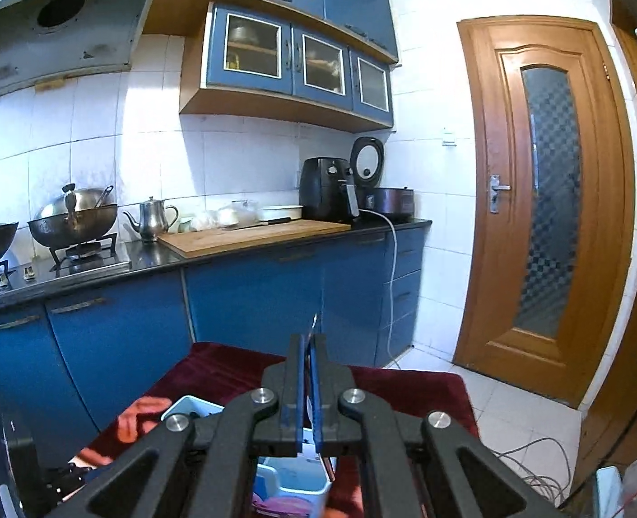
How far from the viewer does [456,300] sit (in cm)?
136.8

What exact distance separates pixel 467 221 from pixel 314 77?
0.997 m

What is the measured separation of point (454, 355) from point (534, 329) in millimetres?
502

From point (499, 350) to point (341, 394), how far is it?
149.2 centimetres

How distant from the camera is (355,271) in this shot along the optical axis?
1.089m

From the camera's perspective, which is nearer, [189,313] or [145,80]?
[189,313]

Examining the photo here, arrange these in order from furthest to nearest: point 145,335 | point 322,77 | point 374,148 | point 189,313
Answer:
point 374,148
point 322,77
point 189,313
point 145,335

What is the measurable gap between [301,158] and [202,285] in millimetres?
990

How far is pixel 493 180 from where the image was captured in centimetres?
109.0

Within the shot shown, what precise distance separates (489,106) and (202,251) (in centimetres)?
137.4

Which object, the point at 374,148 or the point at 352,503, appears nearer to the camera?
the point at 352,503

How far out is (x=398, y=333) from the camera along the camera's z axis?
145.5 cm

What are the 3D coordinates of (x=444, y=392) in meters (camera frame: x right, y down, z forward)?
(0.232, 0.237, 0.423)

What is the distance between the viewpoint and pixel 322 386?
0.274 feet

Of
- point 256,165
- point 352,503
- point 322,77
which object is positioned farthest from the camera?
point 256,165

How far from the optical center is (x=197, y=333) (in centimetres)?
68.1

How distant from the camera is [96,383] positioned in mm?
487

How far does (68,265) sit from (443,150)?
1.638 metres

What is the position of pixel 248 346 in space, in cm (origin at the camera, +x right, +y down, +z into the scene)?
(-21.4, 26.7, 80.4)

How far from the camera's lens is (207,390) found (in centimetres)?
43.4

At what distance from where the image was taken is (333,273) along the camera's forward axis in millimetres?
1005

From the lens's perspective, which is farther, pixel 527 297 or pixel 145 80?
pixel 527 297

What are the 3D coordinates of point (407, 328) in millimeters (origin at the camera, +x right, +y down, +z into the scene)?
(526, 400, 1526)
